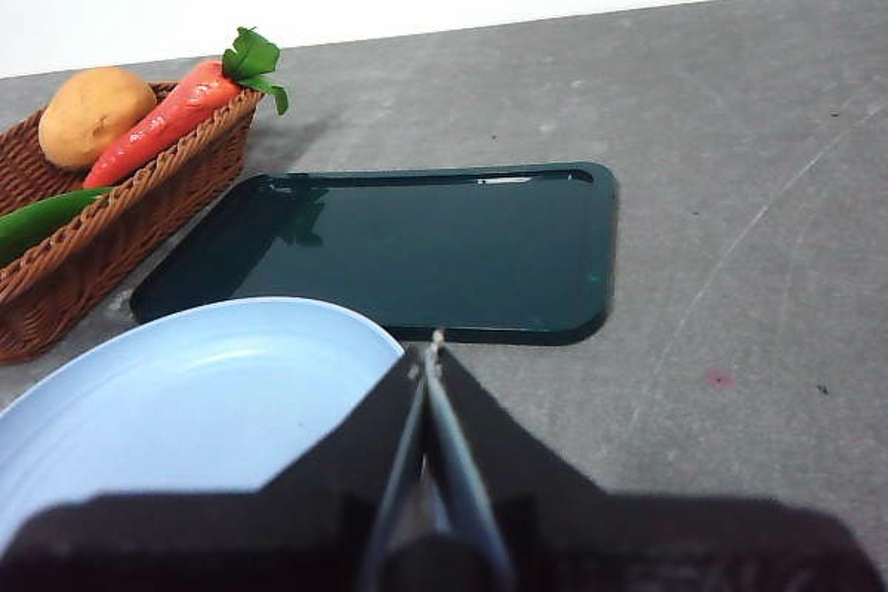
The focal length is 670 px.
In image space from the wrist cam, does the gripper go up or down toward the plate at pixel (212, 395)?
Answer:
Down
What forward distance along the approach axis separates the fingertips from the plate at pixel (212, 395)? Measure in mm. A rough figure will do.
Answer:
About 151mm
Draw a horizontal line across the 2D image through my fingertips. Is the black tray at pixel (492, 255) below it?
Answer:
No
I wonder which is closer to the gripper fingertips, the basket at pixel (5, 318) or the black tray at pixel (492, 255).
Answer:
The black tray
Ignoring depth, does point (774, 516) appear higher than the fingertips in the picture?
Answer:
No
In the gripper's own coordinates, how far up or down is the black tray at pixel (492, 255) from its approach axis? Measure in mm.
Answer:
Down: 69mm
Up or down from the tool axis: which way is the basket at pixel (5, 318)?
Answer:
Down
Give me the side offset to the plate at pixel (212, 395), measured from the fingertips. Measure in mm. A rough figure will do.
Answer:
Left: 97mm
